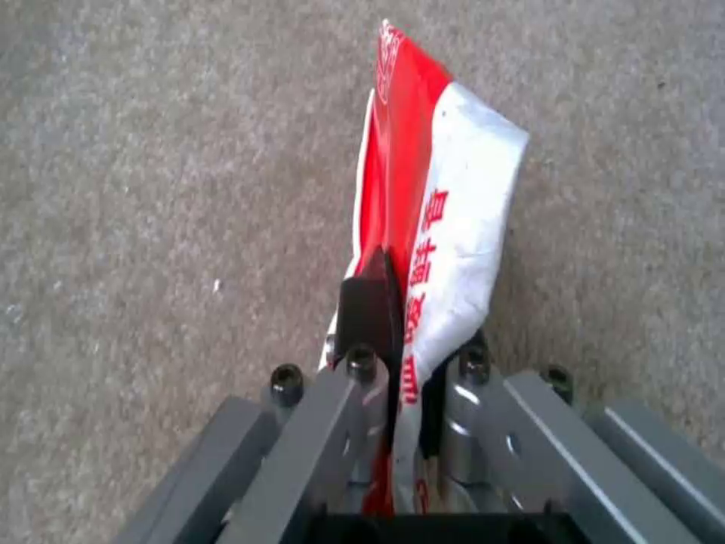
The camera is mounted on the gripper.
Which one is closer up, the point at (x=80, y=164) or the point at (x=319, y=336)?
The point at (x=319, y=336).

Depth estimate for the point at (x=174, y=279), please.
About 0.173 m.

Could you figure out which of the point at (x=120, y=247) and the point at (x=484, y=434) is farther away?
The point at (x=120, y=247).

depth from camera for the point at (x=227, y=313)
About 0.167 m.

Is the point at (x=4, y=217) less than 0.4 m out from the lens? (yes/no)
Yes.

